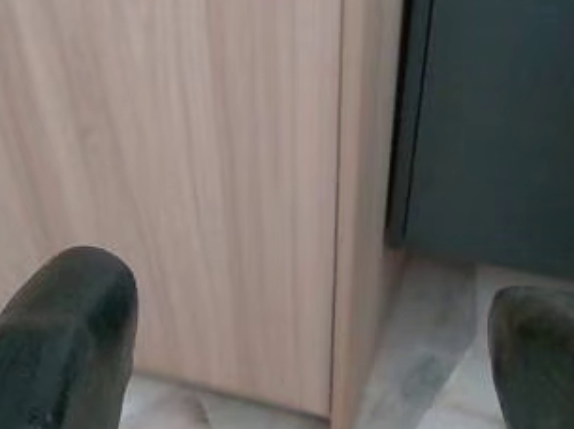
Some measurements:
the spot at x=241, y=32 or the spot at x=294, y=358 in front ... The spot at x=241, y=32.
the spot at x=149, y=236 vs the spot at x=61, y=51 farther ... The spot at x=149, y=236.
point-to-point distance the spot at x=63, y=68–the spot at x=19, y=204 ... 7.7 inches.
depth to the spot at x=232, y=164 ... 26.4 inches.
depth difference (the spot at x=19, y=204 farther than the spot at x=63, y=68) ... 5.2 inches.
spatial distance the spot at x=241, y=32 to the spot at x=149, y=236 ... 10.2 inches.
